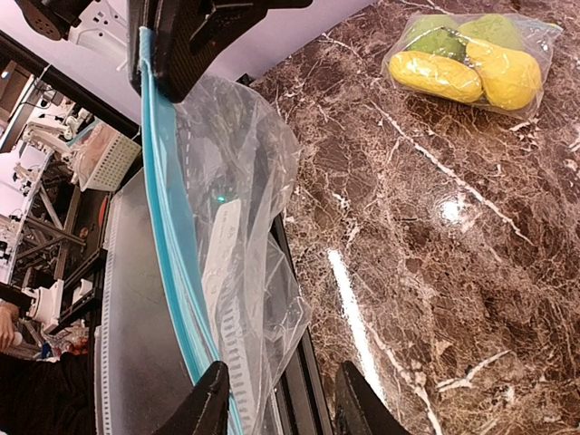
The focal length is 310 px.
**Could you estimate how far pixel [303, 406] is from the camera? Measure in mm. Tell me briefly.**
282 mm.

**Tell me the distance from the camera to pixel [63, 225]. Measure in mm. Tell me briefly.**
Approximately 3053 mm.

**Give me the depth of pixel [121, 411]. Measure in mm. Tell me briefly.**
Around 437 mm.

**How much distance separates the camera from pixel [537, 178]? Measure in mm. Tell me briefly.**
233 mm.

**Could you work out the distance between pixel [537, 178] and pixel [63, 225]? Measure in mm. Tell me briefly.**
Somewhere around 3993 mm.

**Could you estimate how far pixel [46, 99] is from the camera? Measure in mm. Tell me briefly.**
Depth: 698 mm.

